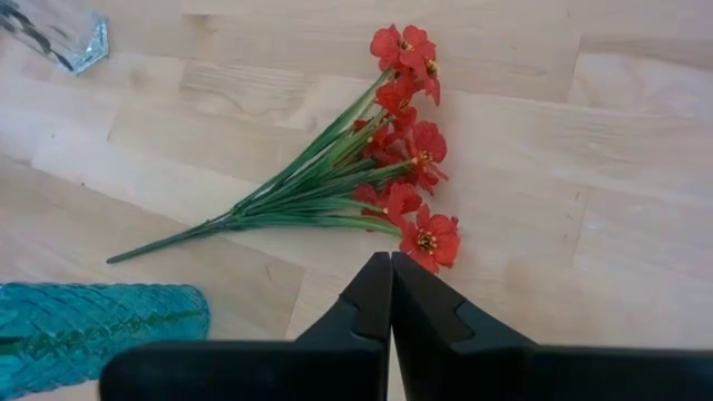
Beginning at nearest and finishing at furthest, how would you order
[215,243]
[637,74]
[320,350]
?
[320,350]
[637,74]
[215,243]

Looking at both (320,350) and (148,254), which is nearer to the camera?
(320,350)

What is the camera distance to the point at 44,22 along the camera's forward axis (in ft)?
1.10

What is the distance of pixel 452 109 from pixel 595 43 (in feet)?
0.29

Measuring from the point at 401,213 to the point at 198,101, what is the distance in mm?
222

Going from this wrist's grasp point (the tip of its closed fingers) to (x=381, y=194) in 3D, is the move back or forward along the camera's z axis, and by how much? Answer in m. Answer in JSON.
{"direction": "forward", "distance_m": 0.109}

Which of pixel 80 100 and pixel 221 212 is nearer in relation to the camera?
pixel 221 212

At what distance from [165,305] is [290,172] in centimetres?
11.6

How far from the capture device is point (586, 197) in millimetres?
193

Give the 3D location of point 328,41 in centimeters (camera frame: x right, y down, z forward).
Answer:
(-2.3, -12.5, 27.7)

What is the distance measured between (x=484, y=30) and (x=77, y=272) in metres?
0.38

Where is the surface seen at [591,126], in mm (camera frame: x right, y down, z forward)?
(131, -43, 200)

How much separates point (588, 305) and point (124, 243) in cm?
33.7

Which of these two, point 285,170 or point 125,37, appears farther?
point 125,37

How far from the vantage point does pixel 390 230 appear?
0.698ft

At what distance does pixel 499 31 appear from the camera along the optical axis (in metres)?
0.23

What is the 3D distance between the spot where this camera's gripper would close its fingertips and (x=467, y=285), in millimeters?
111

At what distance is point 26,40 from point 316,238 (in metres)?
0.35

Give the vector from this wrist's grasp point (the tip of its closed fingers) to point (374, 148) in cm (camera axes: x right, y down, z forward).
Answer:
(0.0, -5.2, 11.1)

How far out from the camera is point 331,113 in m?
0.26

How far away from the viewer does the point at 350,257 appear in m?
0.23

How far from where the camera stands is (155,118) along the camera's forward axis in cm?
32.4

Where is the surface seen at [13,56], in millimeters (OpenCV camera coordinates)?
(-422, -180, 437)

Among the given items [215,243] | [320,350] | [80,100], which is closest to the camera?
[320,350]

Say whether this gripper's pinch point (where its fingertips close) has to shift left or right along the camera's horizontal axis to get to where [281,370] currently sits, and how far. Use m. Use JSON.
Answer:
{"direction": "left", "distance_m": 0.018}

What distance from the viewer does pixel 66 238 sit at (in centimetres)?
32.7

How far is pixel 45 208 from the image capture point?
13.68 inches
